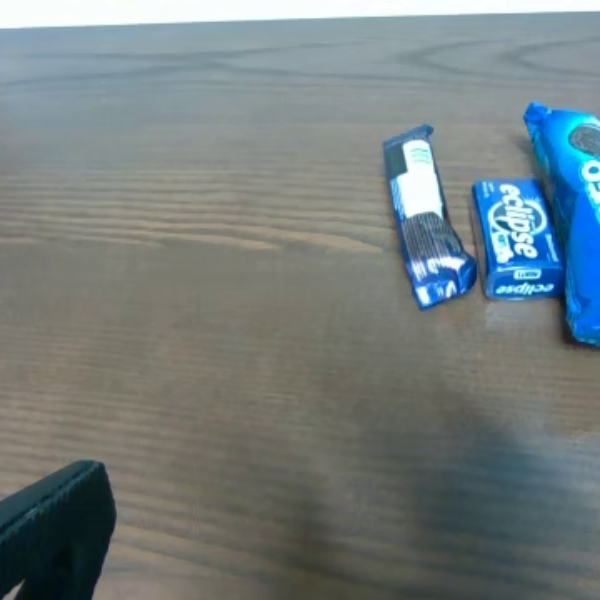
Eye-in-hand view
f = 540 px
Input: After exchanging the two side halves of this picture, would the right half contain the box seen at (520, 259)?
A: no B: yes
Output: A
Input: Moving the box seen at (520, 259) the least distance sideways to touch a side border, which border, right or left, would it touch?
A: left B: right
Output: B
